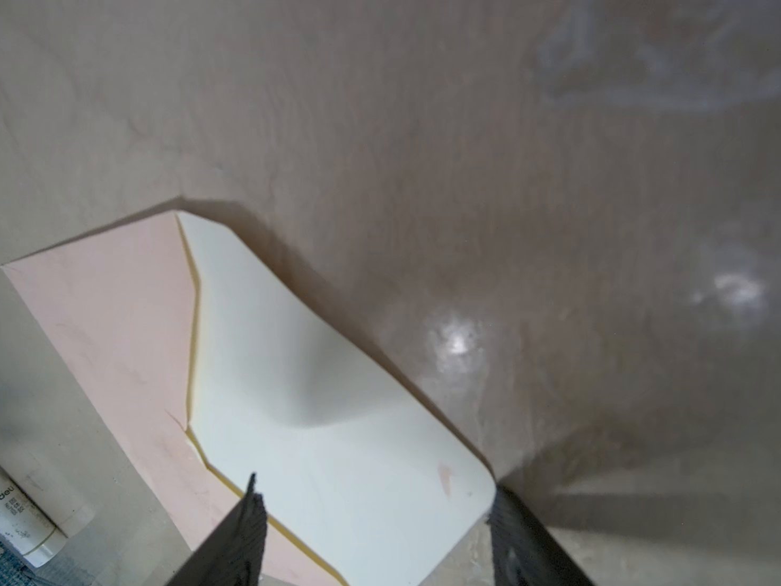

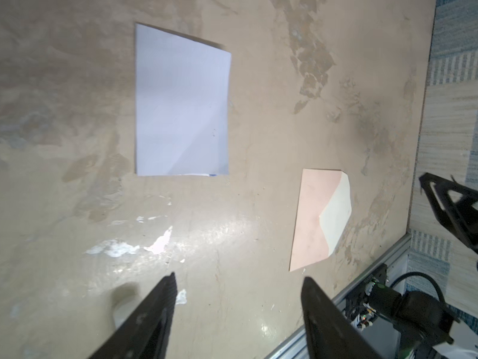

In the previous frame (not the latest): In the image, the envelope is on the left.
